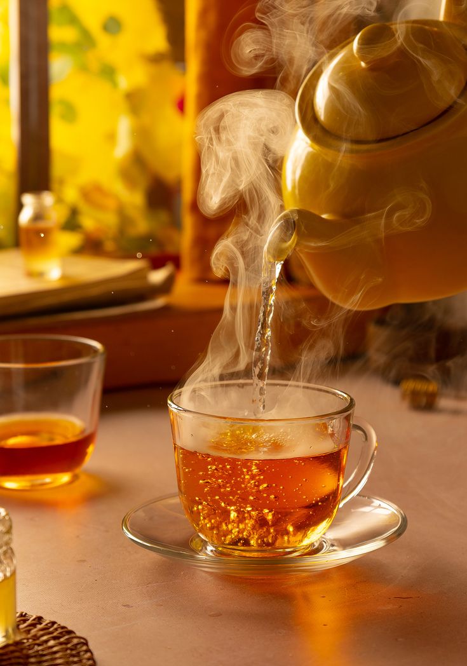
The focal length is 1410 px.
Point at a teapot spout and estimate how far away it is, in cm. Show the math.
Pixel: (306, 234)
Opposite edges: (268, 237), (354, 228)
Span in the image = √((354 - 268)² + (237 - 228)²) = 86 px
Actual span ≈ 4.0 cm
Distance from the camera = focal length × actual span / span in the image = 1410 × 4.0 / 86 = 65.6 cm
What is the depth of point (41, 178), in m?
1.42
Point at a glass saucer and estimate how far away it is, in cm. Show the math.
Pixel: (330, 551)
Opposite edges: (129, 539), (403, 530)
Span in the image = √((403 - 129)² + (539 - 530)²) = 274 px
Actual span ≈ 13.6 cm
Distance from the camera = focal length × actual span / span in the image = 1410 × 13.6 / 274 = 70.0 cm
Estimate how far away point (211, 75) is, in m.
1.29
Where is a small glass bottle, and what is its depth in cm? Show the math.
Pixel: (39, 235)
Opposite edges: (35, 192), (44, 278)
Span in the image = √((44 - 35)² + (278 - 192)²) = 86 px
Actual span ≈ 7.5 cm
Distance from the camera = focal length × actual span / span in the image = 1410 × 7.5 / 86 = 123.0 cm
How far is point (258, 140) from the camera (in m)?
0.77
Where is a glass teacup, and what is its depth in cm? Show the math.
Pixel: (266, 464)
Opposite edges: (176, 466), (372, 460)
Span in the image = √((372 - 176)² + (466 - 460)²) = 196 px
Actual span ≈ 9.4 cm
Distance from the camera = focal length × actual span / span in the image = 1410 × 9.4 / 196 = 67.6 cm
